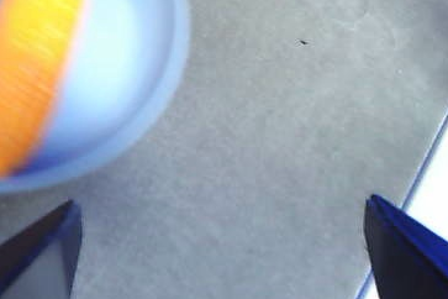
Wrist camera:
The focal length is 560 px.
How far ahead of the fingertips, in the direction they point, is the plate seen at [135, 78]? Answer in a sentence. Along where the gripper points, the separation between its tips and the plate seen at [135, 78] is 23.8 cm.
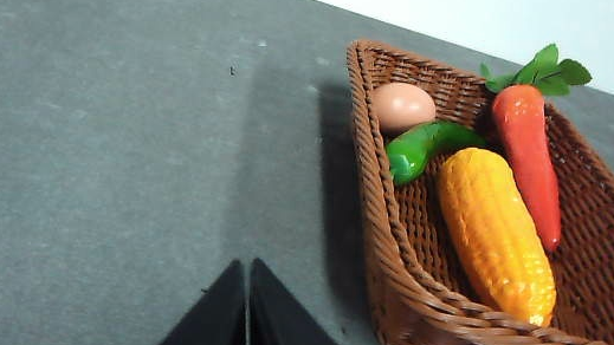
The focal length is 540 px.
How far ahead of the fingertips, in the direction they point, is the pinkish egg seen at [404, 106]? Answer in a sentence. Along where the gripper points, the separation between its tips and the pinkish egg seen at [404, 106] is 29.9 cm.
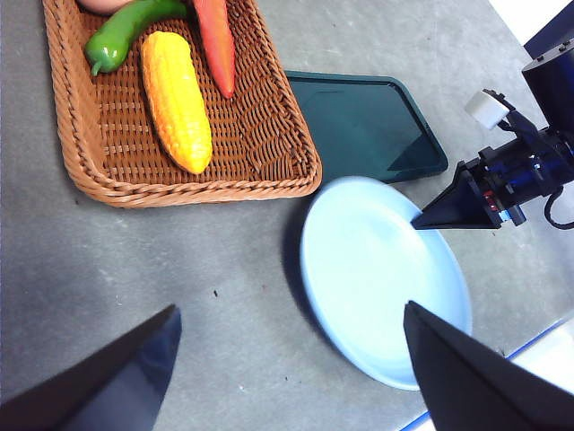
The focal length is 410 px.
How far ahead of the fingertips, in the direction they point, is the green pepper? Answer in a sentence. Along where the gripper points, the separation between its tips and the green pepper is 29.2 cm.
